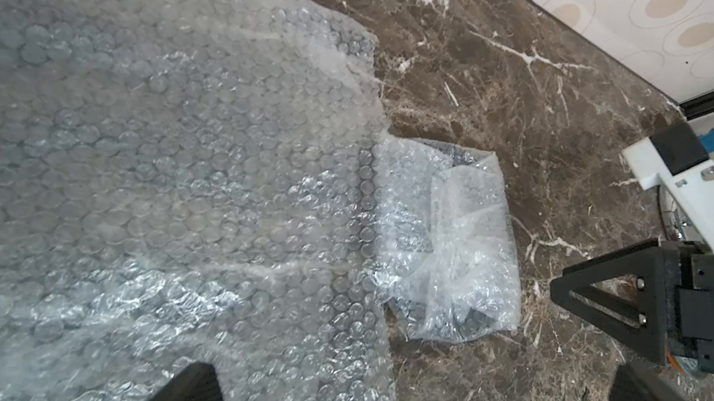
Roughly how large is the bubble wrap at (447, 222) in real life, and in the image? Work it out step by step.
Physical size ≈ 15.0 cm
Opposite edges: (439, 340), (453, 145)
Apparent size = √((453 - 439)² + (340 - 145)²) = 196 px
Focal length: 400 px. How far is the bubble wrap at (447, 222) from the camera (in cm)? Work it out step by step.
Depth = focal length × physical size / apparent size = 400 × 15.0 / 196 = 30.6 cm
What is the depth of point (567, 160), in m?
0.498
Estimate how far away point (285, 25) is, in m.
0.298
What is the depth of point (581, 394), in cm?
39.3
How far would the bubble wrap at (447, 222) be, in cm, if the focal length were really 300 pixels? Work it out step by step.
Depth = focal length × physical size / apparent size = 300 × 15.0 / 196 = 23.0 cm
